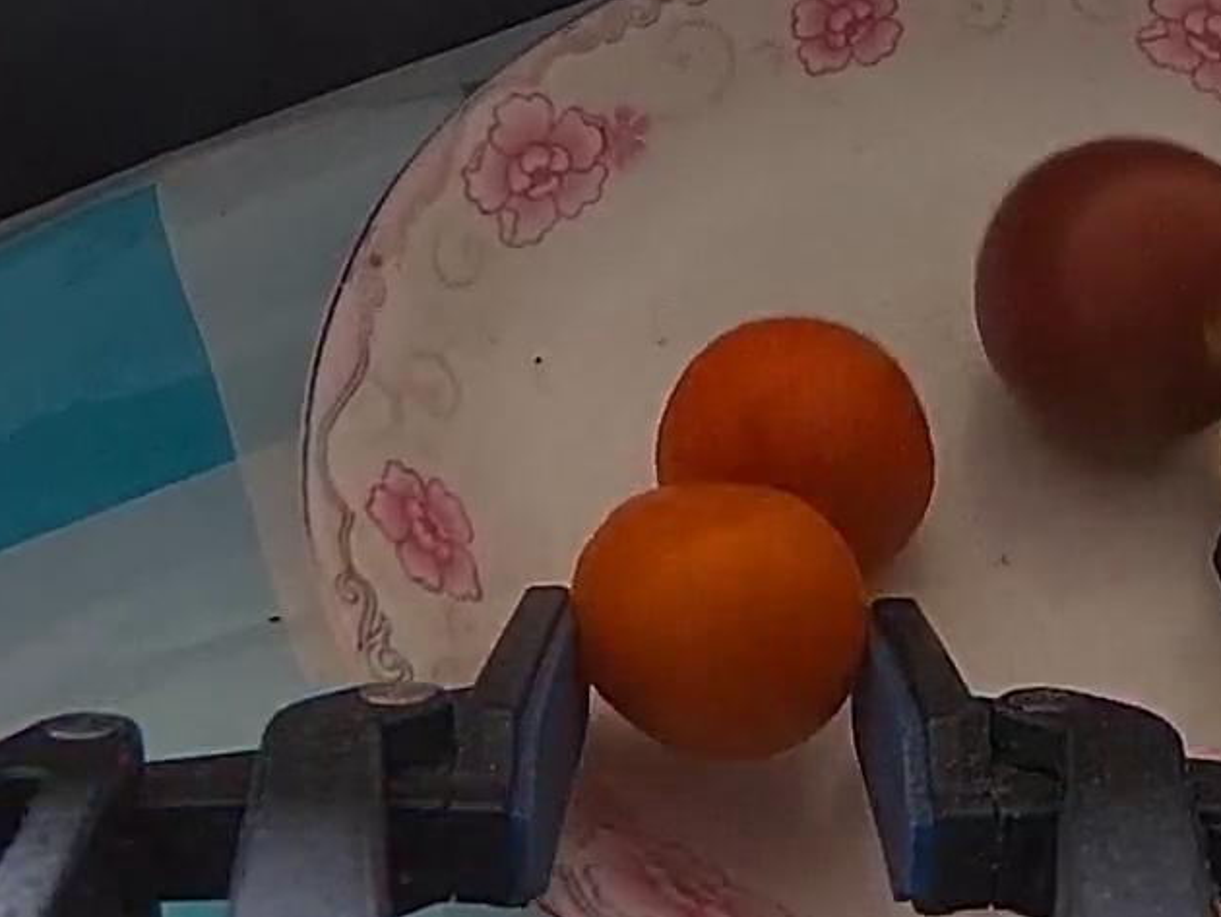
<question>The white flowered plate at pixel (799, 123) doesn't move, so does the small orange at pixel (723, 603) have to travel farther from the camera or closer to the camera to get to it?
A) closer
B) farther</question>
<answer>B</answer>
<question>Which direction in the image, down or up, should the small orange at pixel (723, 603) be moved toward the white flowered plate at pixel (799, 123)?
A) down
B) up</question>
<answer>B</answer>
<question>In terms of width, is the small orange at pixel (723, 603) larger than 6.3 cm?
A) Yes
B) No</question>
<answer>B</answer>
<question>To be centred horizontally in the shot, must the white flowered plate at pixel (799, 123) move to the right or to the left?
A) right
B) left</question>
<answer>B</answer>
